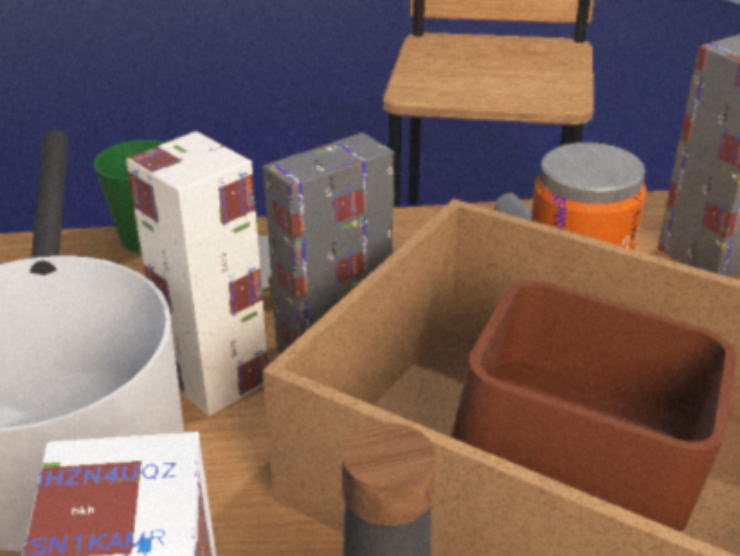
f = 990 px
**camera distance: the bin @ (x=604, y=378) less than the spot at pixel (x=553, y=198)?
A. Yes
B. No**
A. Yes

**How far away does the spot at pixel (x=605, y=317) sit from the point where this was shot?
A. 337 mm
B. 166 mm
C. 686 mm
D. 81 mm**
C. 686 mm

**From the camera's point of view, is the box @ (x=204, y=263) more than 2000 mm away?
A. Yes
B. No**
B. No

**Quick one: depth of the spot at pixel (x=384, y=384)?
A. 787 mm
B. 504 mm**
A. 787 mm

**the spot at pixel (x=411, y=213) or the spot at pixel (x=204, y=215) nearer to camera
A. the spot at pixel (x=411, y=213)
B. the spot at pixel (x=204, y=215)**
B. the spot at pixel (x=204, y=215)

